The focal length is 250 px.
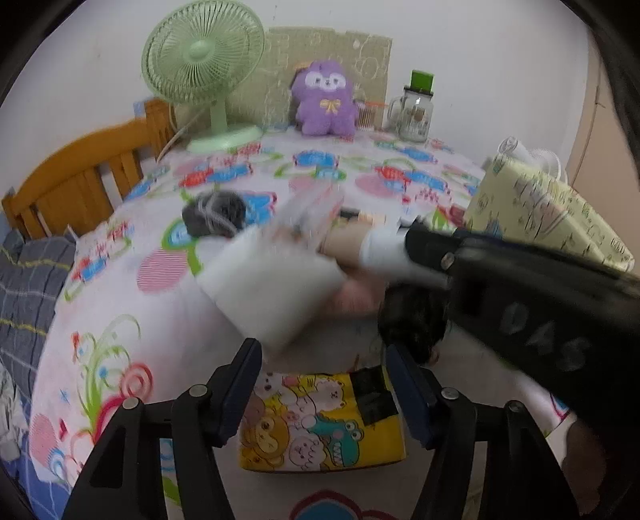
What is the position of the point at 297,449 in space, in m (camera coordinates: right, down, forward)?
(-0.011, 0.072, 0.086)

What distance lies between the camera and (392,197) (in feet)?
0.935

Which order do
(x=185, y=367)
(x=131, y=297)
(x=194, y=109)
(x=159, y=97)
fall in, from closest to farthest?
(x=185, y=367), (x=131, y=297), (x=159, y=97), (x=194, y=109)

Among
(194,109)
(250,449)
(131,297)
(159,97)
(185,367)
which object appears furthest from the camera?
(194,109)

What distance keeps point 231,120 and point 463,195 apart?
0.561 m

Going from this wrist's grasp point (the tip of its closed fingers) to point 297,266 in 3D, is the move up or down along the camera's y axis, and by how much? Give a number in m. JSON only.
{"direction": "up", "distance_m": 0.042}

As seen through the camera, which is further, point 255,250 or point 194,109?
point 194,109

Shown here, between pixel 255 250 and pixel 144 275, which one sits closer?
pixel 255 250

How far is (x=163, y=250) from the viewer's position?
20.4 centimetres

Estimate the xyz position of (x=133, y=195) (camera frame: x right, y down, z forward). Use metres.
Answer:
(-0.301, -0.134, 0.291)

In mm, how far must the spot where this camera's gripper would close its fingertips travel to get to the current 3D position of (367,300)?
48

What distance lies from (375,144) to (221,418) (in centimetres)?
51.7

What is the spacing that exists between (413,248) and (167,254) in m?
0.211

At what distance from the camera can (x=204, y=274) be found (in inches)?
6.15

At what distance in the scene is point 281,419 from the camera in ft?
0.310

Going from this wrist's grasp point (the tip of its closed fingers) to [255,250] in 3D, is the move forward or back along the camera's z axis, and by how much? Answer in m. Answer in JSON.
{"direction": "forward", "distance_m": 0.025}

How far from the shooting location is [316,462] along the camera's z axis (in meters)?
0.082

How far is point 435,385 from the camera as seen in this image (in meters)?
0.076

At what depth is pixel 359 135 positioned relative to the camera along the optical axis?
1.616ft

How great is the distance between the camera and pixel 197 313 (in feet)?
0.528

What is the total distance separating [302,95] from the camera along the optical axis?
1.394 feet

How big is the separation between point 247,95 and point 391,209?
50.6cm

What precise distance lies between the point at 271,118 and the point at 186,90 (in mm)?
291

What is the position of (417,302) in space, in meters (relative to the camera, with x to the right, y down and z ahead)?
(0.052, 0.013, 0.129)

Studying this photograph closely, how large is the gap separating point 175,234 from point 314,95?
1.360ft

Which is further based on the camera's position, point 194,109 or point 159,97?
point 194,109

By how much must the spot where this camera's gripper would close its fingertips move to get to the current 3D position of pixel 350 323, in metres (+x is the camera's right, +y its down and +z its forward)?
(0.019, -0.005, 0.031)
